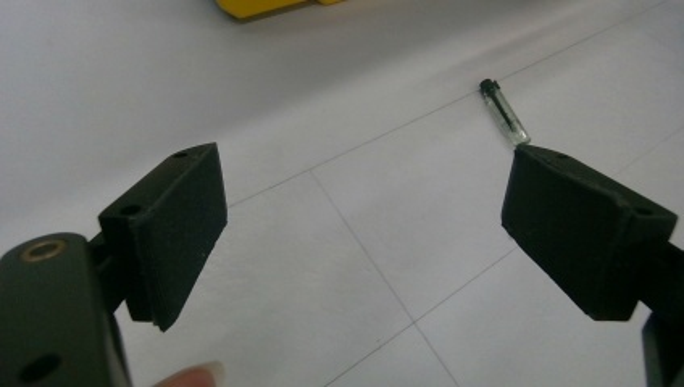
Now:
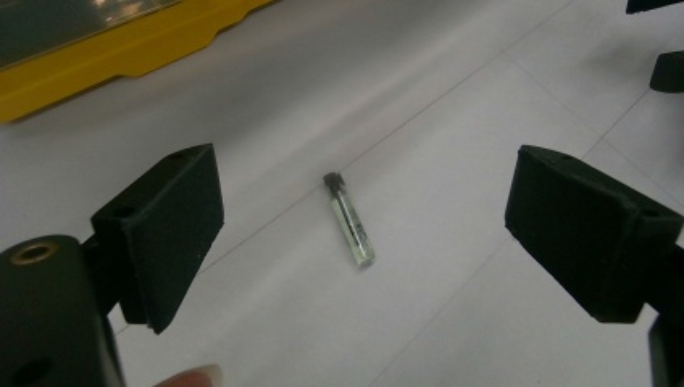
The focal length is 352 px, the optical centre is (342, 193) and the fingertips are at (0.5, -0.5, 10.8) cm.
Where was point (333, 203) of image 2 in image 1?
[488, 103]
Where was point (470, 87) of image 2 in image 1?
[599, 41]
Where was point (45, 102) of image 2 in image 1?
[269, 6]
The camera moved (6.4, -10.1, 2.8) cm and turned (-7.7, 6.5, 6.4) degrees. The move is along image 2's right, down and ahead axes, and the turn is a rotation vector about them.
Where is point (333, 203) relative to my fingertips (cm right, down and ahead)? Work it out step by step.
Same point in image 1: (488, 103)
Lens distortion: small
With the camera's turn undone = (488, 103) rotated by (7.7, -6.5, -6.4) degrees = (435, 41)
Disparity in y = 41 - 203 = -162 px
Pixels from centre = 41 - 193 = -152 px
Depth = (focal length * move down - pixels from centre * move ahead) / disparity = (352 * (-10.1) - (-152) * 2.8) / (-162) = (-3555.2 - (-425.6)) / (-162) = -3129.6 / (-162) = 19.3 cm
Right of the camera = (x - centre x) * depth / focal length = (333 - 342) * 19.3 / 352 = -0.5 cm
Down from the camera = (y - centre y) * depth / focal length = (203 - 193) * 19.3 / 352 = 0.5 cm
From the fingertips = (right, down, depth) - fingertips = (-0.5, 0.5, 19.3) - (0.5, -0.5, 10.8) = (-1.0, 1.0, 8.5) cm
Between the fingers? no
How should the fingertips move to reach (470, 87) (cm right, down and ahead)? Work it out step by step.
Same point in image 1: (599, 41)
Lens distortion: small
With the camera's turn undone = (599, 41) rotated by (7.7, -6.5, -6.4) degrees = (538, -32)
Disparity in y = -32 - 87 = -119 px
Pixels from centre = -32 - 193 = -225 px
Depth = (focal length * move down - pixels from centre * move ahead) / disparity = (352 * (-10.1) - (-225) * 2.8) / (-119) = (-3555.2 - (-630)) / (-119) = -2925.2 / (-119) = 24.6 cm
Right of the camera = (x - centre x) * depth / focal length = (470 - 342) * 24.6 / 352 = 8.9 cm
Down from the camera = (y - centre y) * depth / focal length = (87 - 193) * 24.6 / 352 = -7.4 cm
From the fingertips = (right, down, depth) - fingertips = (8.9, -7.4, 24.6) - (0.5, -0.5, 10.8) = (8.4, -6.9, 13.8) cm
Between the fingers? no
